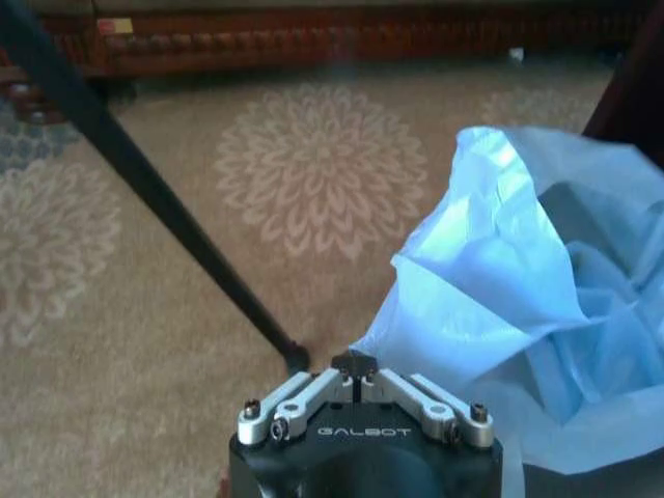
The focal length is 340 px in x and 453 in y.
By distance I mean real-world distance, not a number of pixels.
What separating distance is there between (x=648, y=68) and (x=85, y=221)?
93.0 cm

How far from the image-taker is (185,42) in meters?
0.662

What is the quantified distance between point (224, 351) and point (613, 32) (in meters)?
1.194

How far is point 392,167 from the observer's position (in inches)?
28.21

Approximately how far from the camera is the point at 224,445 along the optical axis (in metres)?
0.401

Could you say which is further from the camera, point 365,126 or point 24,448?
point 365,126

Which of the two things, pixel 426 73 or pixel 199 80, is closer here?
pixel 199 80

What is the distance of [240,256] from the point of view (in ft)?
1.825

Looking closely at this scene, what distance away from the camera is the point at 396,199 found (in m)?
0.665

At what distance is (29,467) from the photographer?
1.223ft

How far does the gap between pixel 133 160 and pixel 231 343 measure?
0.278 metres

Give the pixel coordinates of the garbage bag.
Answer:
(518, 301)

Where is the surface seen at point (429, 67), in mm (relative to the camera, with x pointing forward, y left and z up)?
(961, -260, 395)

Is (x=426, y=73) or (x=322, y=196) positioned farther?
(x=426, y=73)

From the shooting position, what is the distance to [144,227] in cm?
56.8

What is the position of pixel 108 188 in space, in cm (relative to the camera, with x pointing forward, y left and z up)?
(61.0, 41.6, 8.8)

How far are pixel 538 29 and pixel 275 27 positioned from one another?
68.2 cm

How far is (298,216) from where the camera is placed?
61.5cm
